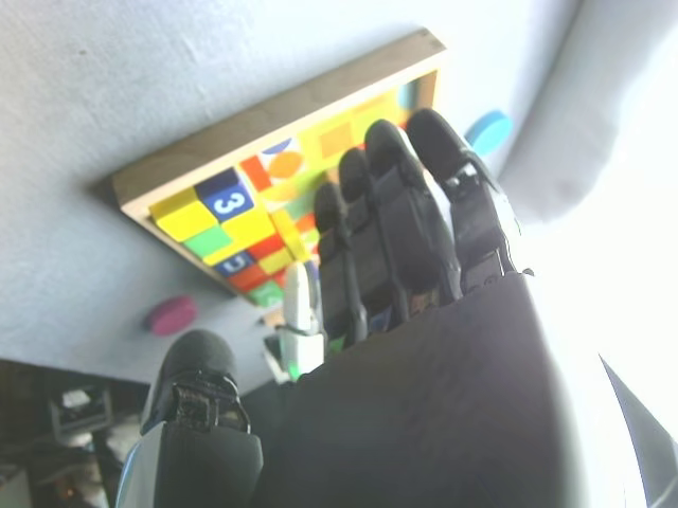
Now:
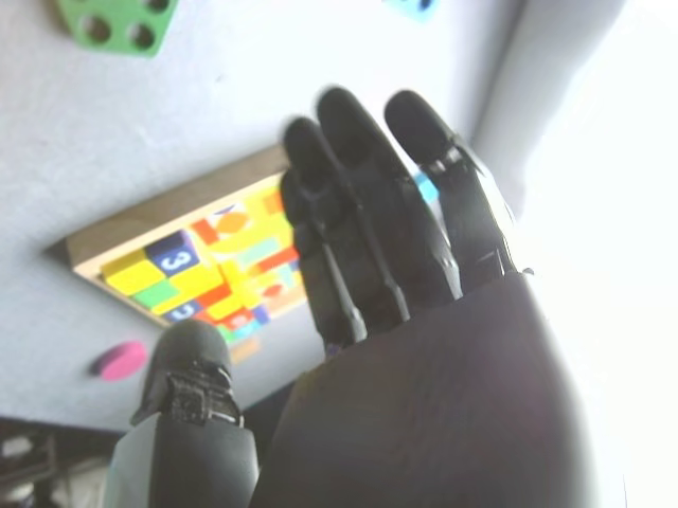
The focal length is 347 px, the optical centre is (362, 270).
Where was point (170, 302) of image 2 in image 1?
[222, 251]
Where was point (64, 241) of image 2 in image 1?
[109, 179]
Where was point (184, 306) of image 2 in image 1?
[236, 257]
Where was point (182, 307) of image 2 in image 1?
[234, 258]
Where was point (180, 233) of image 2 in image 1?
[232, 171]
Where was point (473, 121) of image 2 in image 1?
[556, 48]
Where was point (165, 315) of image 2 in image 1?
[217, 267]
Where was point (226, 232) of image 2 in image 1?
[278, 176]
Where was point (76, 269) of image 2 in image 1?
[124, 208]
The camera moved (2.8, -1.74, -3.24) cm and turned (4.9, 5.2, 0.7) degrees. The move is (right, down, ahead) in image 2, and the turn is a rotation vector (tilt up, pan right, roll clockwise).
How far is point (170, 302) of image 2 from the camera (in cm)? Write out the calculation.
Match in image 1: (222, 251)
Lens distortion: small
Without the rotation = (222, 251) rotated by (-4.9, -5.2, -0.7) degrees = (184, 283)
Shift in y = 283 - 302 = -19 px
Pixels from centre = 283 - 270 = 13 px
Depth = (focal length * move down - pixels from centre * move ahead) / shift = (347 * (-1.74) - 13 * (-3.24)) / (-19) = (-603.78 - (-42.12)) / (-19) = -561.66 / (-19) = 29.6 cm
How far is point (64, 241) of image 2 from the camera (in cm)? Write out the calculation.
Match in image 1: (109, 179)
Lens distortion: small
Without the rotation = (109, 179) rotated by (-4.9, -5.2, -0.7) degrees = (62, 208)
Shift in y = 208 - 241 = -33 px
Pixels from centre = 208 - 270 = -62 px
Depth = (focal length * move down - pixels from centre * move ahead) / shift = (347 * (-1.74) - (-62) * (-3.24)) / (-33) = (-603.78 - 200.88) / (-33) = -804.66 / (-33) = 24.4 cm
